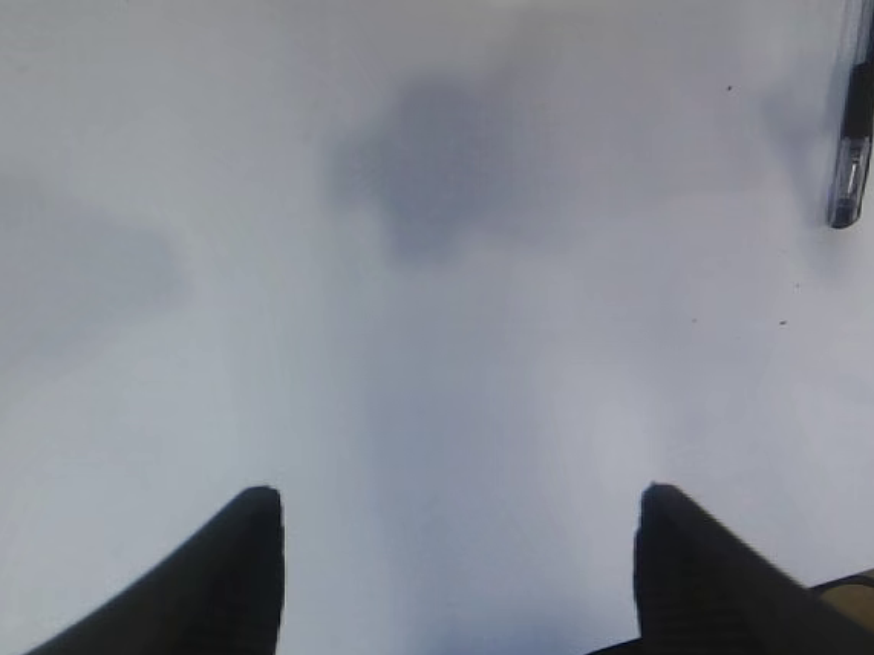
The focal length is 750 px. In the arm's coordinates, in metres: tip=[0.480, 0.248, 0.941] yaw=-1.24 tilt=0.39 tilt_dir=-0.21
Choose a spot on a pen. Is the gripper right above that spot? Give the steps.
Pen: at (864, 83)
Where the gripper would land: (364, 409)
Gap right in the image ≈ 0.204 m
Gap up in the image ≈ 0.133 m
Image right, in the arm's axes = (cos(yaw), sin(yaw)) = (cos(-1.24), sin(-1.24)) = (0.325, -0.946)
Image up, in the arm's axes = (-sin(yaw), cos(yaw)) = (0.946, 0.325)
Move = gap right × image right + gap up × image up = 0.204 × (0.325, -0.946) + 0.133 × (0.946, 0.325) = (0.192, -0.150) m
Goal = tip + move = (0.480, 0.248) + (0.192, -0.150) = (0.672, 0.098) m
Length of the move = √(0.192² + (-0.150)²) = 0.244 m
Lined up (within 0.02 m)? 0.244 ≥ 0.02, so no
